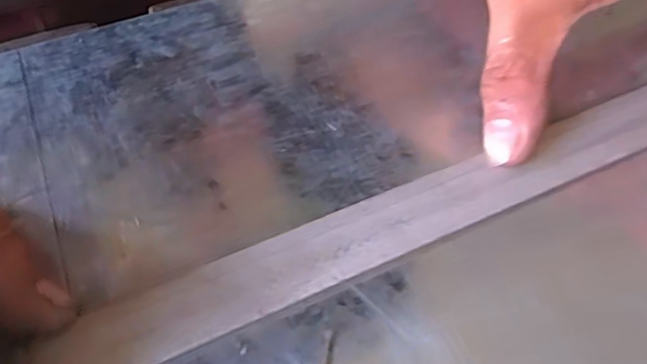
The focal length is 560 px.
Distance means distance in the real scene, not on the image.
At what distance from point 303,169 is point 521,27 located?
3.71 inches

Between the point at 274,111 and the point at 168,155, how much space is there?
0.150ft

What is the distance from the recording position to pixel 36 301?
162mm

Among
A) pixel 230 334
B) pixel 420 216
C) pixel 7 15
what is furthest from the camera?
pixel 7 15

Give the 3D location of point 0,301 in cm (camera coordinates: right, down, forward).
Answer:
(-9.4, 3.4, 16.3)

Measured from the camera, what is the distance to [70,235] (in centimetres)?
19.6

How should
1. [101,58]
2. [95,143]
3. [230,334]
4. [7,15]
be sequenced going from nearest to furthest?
[230,334] → [95,143] → [101,58] → [7,15]

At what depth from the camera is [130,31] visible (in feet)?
0.870

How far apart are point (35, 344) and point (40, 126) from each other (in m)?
0.101

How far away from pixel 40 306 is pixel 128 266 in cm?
3.1

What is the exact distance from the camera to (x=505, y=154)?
203 millimetres

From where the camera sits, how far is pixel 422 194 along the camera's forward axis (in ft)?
0.644

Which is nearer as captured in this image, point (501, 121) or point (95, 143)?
point (501, 121)

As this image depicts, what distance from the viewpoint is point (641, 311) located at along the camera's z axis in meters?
0.241

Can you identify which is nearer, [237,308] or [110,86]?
[237,308]

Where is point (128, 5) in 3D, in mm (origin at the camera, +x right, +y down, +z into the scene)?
(-151, -137, 427)

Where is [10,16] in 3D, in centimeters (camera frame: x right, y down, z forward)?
(-22.6, -12.0, 40.0)

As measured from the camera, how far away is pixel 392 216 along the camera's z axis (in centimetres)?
19.2

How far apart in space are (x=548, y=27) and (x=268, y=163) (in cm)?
11.3

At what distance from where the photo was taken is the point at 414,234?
0.189 m

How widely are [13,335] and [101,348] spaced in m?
0.026

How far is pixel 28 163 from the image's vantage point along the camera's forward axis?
0.712ft

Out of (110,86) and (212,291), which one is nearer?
(212,291)
